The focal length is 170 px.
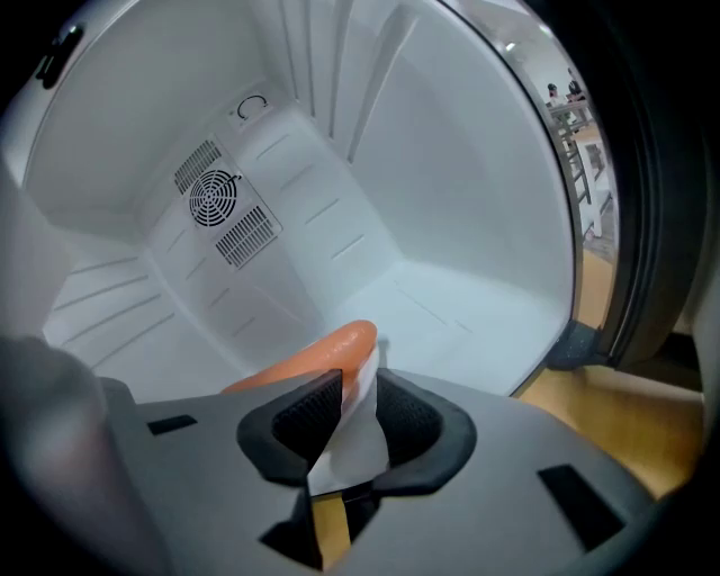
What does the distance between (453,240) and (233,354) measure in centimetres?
36.1

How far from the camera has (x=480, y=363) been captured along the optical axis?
81 millimetres

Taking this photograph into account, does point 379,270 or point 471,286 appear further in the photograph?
point 379,270

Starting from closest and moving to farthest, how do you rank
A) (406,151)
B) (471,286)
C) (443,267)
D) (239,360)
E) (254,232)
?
(406,151), (471,286), (443,267), (254,232), (239,360)

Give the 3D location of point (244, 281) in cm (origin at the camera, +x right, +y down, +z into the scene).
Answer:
(-17.3, -0.4, 22.8)

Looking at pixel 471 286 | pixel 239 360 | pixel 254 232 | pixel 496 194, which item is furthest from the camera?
pixel 239 360

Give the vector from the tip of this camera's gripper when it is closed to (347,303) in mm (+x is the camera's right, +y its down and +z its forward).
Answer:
(-12, -24, 150)

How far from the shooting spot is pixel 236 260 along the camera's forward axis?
0.218 meters

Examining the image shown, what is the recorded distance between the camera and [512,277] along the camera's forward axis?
9.0 cm

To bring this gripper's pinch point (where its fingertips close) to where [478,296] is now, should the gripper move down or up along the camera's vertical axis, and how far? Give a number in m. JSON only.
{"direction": "up", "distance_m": 0.044}

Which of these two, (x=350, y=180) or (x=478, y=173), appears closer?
(x=478, y=173)

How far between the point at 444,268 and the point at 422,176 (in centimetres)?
9.4

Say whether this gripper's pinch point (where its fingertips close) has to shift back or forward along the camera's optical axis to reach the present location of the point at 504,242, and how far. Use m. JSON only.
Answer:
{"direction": "back", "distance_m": 0.024}

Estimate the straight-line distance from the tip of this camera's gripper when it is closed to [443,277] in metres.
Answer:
0.123

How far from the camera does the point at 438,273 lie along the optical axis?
0.563ft

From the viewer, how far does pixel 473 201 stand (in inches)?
3.39

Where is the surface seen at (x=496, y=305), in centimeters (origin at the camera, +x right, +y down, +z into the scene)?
(9.4, 1.4, 9.8)

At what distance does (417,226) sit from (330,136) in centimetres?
16.4

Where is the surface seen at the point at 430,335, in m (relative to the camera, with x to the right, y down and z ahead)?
(0.054, 0.039, 0.122)

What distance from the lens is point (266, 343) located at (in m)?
0.254

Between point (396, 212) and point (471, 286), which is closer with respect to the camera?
point (471, 286)

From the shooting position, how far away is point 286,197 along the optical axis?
21.0 centimetres

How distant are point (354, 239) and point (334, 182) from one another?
0.085 metres

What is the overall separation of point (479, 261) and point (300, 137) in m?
0.267

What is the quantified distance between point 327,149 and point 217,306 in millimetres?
292

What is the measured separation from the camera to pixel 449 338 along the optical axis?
0.109 meters

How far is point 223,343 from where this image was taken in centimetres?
24.0
